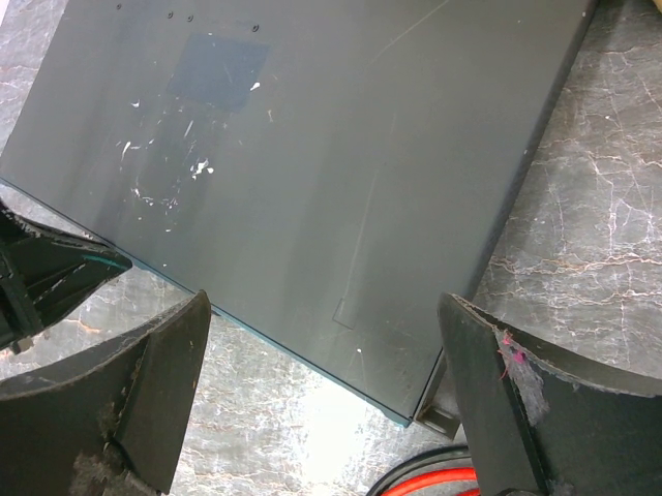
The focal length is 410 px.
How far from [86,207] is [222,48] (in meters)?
0.166

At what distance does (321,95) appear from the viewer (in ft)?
0.822

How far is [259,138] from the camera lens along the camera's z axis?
10.39 inches

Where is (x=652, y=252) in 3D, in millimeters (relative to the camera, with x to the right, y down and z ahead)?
(165, 2, 204)

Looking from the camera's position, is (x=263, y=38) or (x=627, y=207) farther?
(x=263, y=38)

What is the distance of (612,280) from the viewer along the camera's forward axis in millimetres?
209

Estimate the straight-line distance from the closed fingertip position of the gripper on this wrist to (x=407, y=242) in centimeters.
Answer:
8.0

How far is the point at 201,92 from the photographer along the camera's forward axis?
293 millimetres

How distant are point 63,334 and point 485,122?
1.284 feet

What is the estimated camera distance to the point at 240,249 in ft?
0.833

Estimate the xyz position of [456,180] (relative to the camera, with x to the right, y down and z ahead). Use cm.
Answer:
(6.6, -3.5, 20.7)

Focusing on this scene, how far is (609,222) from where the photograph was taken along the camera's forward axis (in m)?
0.214

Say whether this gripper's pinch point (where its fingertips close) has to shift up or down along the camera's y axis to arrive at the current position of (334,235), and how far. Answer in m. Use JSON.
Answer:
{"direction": "up", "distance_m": 0.029}

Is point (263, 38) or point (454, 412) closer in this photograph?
point (454, 412)

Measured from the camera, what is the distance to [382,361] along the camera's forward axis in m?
0.206

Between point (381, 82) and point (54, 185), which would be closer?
point (381, 82)

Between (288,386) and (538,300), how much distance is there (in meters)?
0.164

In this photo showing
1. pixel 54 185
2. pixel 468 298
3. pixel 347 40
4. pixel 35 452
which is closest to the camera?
pixel 35 452

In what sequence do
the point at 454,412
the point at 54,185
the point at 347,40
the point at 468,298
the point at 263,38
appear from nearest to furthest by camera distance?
1. the point at 468,298
2. the point at 454,412
3. the point at 347,40
4. the point at 263,38
5. the point at 54,185

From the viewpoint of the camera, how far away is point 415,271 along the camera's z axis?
0.680 feet

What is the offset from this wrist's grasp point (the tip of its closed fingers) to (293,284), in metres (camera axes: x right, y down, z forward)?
(-0.019, 0.000, 0.085)

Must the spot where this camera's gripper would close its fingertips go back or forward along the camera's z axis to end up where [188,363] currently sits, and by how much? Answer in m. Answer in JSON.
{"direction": "back", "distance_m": 0.022}

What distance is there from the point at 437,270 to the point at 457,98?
3.66 inches

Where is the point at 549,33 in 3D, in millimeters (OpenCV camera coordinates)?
(111, -108, 201)

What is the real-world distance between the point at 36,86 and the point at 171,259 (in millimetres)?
261

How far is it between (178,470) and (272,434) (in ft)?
0.281

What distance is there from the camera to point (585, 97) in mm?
229
